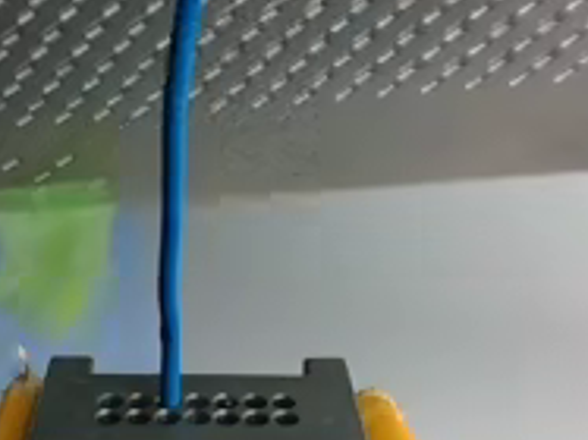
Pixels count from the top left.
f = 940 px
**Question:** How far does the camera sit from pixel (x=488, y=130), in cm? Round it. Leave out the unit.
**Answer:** 48

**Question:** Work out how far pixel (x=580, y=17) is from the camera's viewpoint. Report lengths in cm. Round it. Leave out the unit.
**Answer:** 43

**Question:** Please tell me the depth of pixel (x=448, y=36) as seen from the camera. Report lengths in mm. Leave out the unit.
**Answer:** 436

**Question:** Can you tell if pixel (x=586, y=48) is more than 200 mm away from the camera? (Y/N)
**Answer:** Y

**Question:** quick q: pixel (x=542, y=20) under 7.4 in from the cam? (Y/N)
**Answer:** N

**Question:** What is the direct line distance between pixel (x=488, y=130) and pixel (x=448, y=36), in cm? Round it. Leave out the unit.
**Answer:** 6

